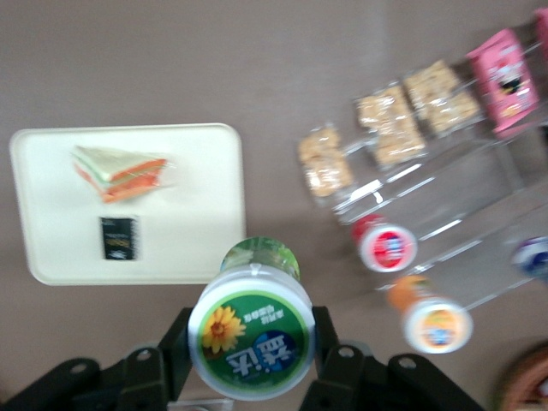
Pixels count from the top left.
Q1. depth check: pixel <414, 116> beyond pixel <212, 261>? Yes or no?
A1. no

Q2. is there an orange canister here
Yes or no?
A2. yes

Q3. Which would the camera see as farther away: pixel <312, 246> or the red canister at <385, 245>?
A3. pixel <312, 246>

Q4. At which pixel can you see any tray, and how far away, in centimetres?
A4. <197, 222>, 55.8 cm

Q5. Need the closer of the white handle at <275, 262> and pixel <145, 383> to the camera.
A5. not in frame

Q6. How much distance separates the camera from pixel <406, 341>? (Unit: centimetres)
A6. 57.9 cm

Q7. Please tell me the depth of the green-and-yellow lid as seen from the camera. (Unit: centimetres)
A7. 13.3 cm

